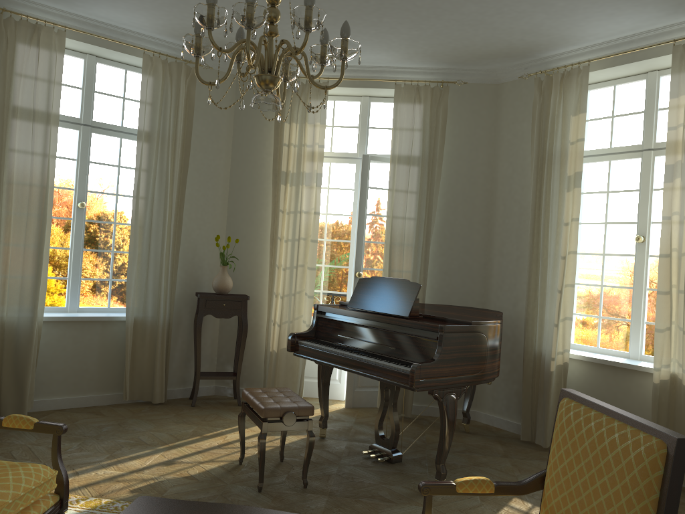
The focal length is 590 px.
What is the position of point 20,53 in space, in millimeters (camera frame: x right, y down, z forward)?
(-2733, -1722, 5033)

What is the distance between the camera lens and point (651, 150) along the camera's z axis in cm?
518

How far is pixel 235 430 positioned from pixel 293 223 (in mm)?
2161

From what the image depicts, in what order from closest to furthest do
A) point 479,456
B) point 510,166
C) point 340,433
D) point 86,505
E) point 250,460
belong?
point 86,505
point 250,460
point 479,456
point 340,433
point 510,166

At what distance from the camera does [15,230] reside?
5.08 m

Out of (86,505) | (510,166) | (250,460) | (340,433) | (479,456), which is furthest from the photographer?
(510,166)

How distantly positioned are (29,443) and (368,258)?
353cm

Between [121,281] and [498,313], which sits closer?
[498,313]

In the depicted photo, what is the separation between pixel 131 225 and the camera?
566cm

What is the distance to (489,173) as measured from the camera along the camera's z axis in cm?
615

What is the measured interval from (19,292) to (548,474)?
4.56 m

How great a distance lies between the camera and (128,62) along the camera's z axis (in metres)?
6.01

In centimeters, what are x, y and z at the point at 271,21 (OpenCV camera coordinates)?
(-29, -96, 243)

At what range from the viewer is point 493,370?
4.35 metres

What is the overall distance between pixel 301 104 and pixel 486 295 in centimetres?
277

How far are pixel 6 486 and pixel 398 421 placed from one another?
9.69ft

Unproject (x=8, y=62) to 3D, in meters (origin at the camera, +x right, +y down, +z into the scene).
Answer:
(-2.81, -1.63, 4.98)

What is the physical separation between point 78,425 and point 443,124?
4.41m

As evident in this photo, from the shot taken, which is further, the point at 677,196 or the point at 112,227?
the point at 112,227

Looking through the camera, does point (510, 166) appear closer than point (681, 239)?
No

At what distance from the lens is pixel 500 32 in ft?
16.8

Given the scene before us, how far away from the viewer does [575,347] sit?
18.5ft

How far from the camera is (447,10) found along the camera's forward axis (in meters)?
4.75
